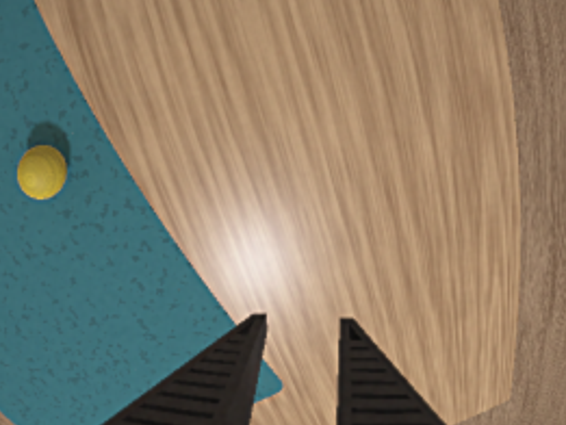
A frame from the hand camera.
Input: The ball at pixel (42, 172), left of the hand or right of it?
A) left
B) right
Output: A)
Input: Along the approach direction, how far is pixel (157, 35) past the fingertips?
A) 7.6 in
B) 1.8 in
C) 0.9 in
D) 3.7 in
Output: A)
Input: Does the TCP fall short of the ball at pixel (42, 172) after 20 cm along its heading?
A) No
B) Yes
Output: A)
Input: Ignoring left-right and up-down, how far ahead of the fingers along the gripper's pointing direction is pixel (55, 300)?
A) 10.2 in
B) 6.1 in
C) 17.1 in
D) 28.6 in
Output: B)
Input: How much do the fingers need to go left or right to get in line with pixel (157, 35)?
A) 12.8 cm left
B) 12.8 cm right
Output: A)
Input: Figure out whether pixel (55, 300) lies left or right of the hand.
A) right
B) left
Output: B)
